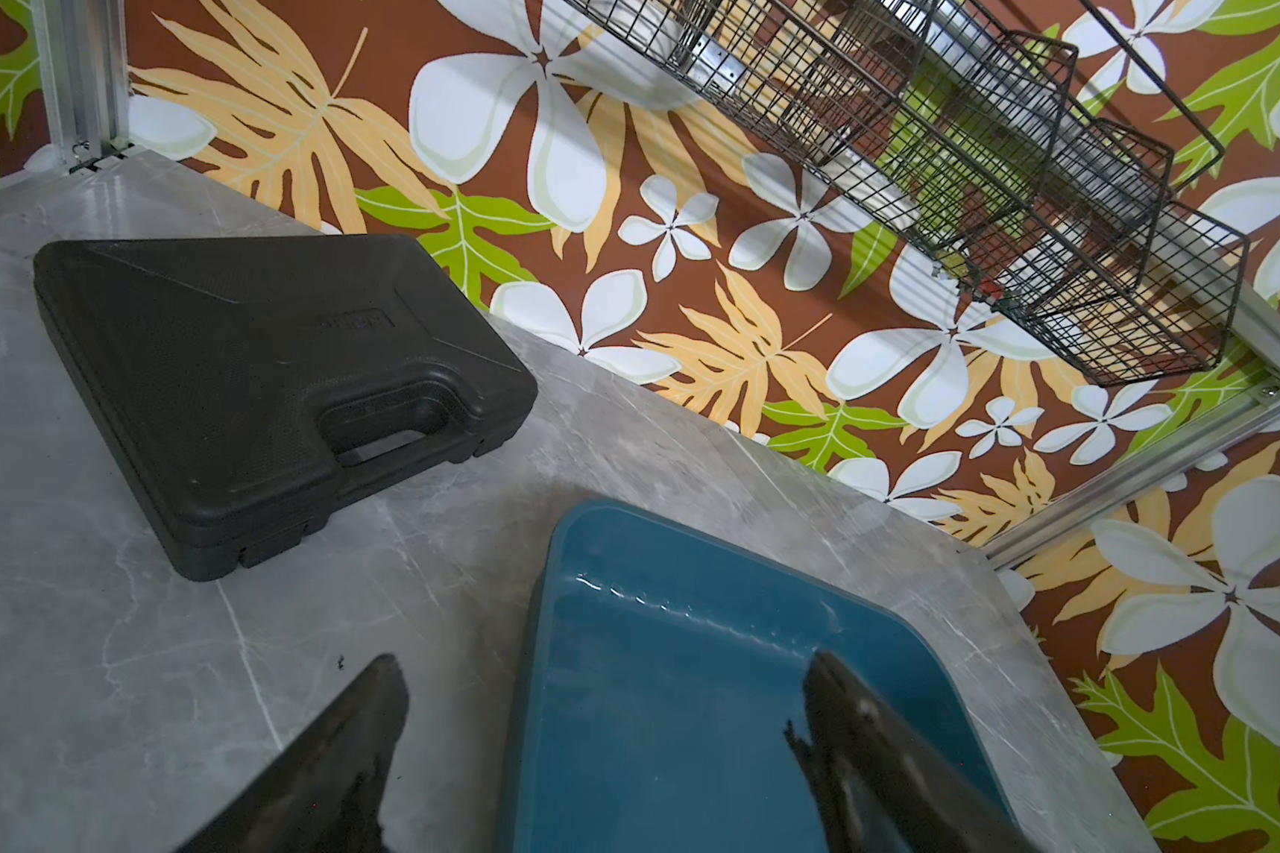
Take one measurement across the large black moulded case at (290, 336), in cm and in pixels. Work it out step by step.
True size ≈ 22.7 cm
Edge pixels: (100, 429), (437, 266)
Apparent size = √((437 - 100)² + (429 - 266)²) = 374 px
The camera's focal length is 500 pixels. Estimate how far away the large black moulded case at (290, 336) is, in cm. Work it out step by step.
Depth = focal length · true size / apparent size = 500 · 22.7 / 374 = 30.3 cm
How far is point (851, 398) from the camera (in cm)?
62.5
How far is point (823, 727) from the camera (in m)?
0.088
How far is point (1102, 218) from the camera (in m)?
0.457
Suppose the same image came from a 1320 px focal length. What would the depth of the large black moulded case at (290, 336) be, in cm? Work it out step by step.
Depth = focal length · true size / apparent size = 1320 · 22.7 / 374 = 80.1 cm
